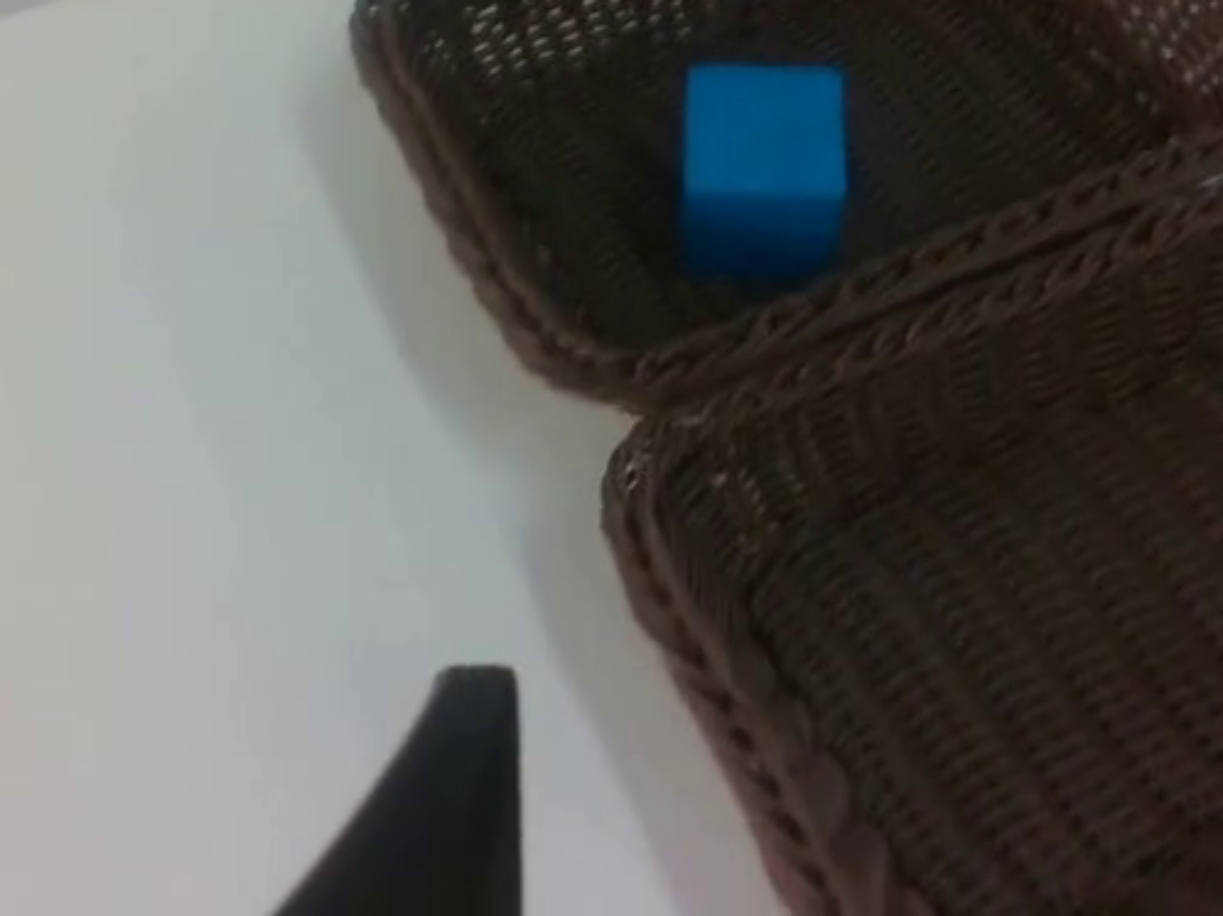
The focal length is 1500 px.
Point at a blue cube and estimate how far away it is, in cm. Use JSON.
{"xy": [767, 124], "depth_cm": 47.4}
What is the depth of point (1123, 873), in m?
0.40
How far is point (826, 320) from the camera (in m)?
0.43
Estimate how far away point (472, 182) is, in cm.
46.5
